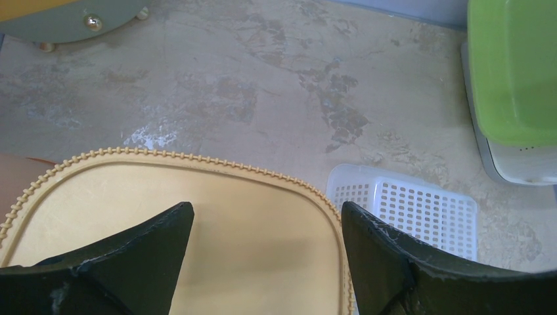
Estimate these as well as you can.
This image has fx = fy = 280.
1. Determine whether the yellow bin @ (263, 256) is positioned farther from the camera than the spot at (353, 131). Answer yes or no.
no
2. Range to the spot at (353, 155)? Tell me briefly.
The depth is 54.0cm.
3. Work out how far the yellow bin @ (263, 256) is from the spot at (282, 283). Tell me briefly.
About 2.0cm, straight-line.
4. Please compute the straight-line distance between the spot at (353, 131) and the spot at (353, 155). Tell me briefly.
It's about 4.9cm.
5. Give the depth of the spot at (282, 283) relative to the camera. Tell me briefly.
About 17.1cm from the camera.
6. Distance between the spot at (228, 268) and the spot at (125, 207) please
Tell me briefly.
Estimated: 6.8cm.
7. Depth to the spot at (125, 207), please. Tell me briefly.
About 15.8cm from the camera.
